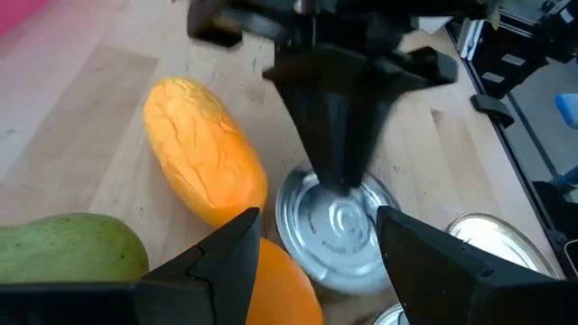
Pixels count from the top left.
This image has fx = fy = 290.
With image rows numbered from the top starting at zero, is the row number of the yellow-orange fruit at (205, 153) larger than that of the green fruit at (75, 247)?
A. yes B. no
B
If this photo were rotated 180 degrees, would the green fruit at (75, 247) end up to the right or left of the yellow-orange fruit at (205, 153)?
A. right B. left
A
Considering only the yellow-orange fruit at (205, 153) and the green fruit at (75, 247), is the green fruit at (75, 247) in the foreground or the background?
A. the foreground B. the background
A
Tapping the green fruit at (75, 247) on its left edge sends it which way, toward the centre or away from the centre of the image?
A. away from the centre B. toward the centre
B
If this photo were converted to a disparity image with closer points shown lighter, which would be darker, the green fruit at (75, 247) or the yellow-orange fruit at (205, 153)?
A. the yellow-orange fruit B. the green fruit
A
